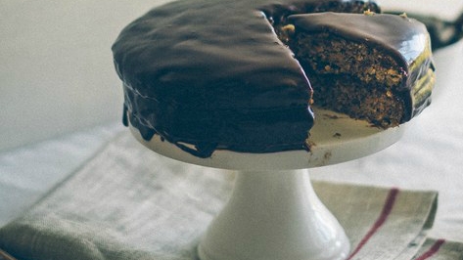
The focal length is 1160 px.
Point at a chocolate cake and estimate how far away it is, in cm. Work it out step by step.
Location: (268, 66)
Edges: (121, 78), (430, 58)
Size in pixels = √((430 − 121)² + (78 − 58)²) = 310 px
Real size ≈ 19.2 cm
Depth = focal length × real size ÷ size in pixels = 1160 × 19.2 ÷ 310 = 71.8 cm
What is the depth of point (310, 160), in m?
0.685
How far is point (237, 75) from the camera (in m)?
0.676
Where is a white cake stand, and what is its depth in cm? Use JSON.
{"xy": [280, 203], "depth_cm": 73.9}
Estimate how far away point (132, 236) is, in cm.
77.3
